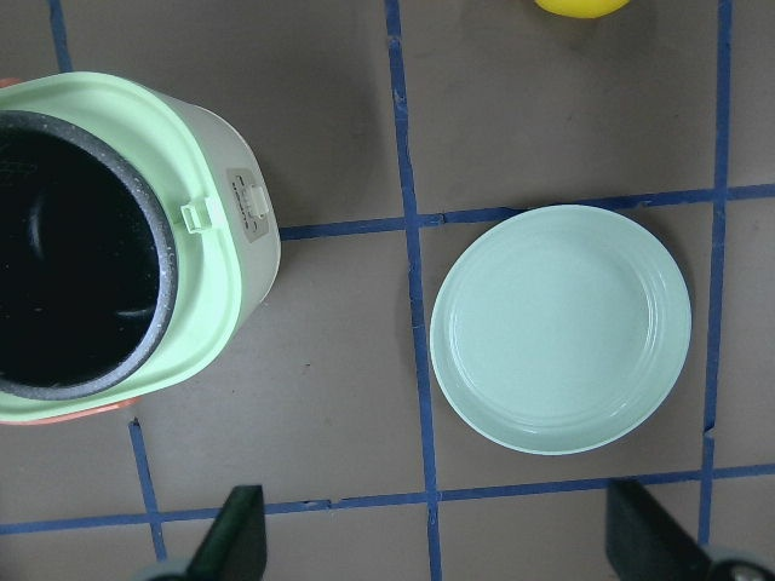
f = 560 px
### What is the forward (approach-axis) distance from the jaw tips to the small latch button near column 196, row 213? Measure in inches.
4.2 in

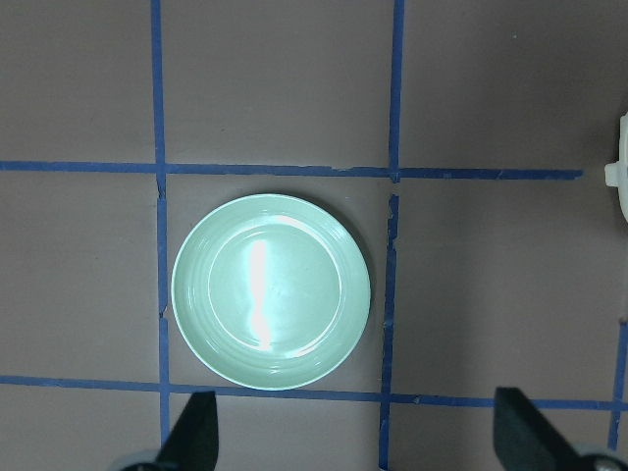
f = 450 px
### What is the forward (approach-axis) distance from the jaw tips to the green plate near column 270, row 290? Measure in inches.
12.7 in

